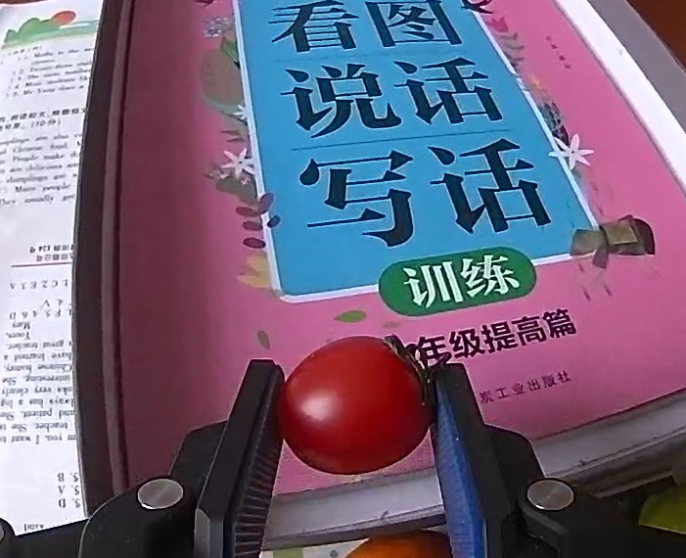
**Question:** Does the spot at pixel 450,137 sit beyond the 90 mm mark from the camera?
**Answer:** Yes

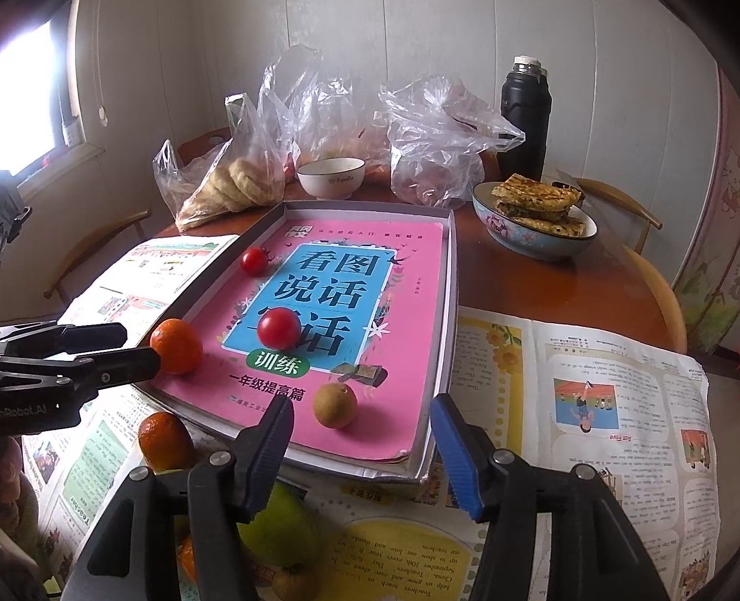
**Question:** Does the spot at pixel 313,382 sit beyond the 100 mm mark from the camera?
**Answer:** Yes

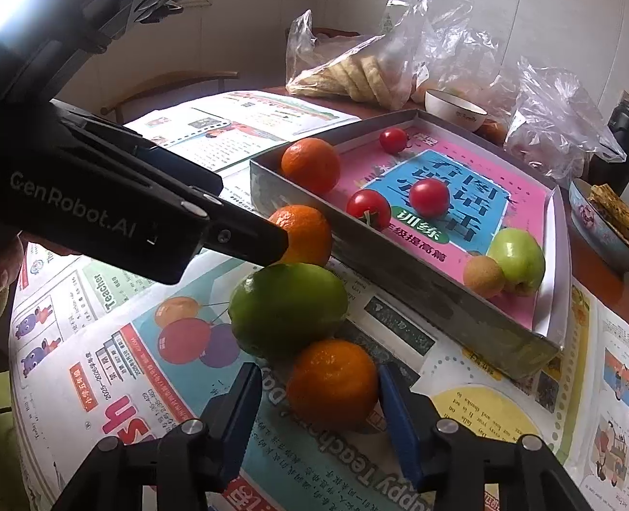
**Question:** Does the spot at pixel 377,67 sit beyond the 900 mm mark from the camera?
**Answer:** No

